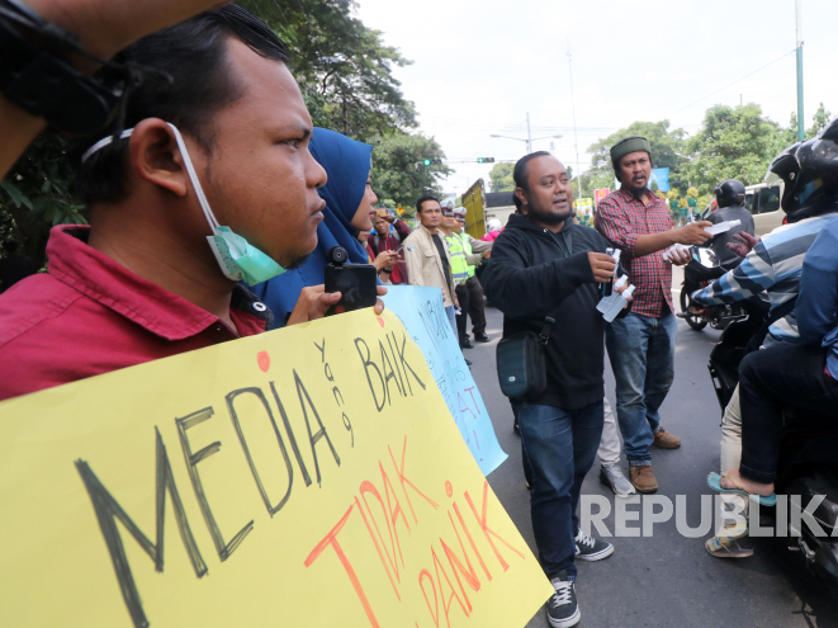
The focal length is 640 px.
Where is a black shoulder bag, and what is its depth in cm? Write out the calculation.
Position in the image: (524, 363)
Endpoints: (511, 399), (547, 316)
Apparent size = √((547 − 511)² + (399 − 316)²) = 90 px
Real size ≈ 25.5 cm
Depth = focal length × real size ÷ apparent size = 640 × 25.5 ÷ 90 = 181.3 cm
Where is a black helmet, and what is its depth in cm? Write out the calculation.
Position in the image: (809, 179)
Endpoints: (809, 140), (810, 215)
Apparent size = √((810 − 809)² + (215 − 140)²) = 75 px
Real size ≈ 21.6 cm
Depth = focal length × real size ÷ apparent size = 640 × 21.6 ÷ 75 = 184.3 cm
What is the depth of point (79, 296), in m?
0.76
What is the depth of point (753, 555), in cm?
214.6
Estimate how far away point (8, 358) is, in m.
0.69
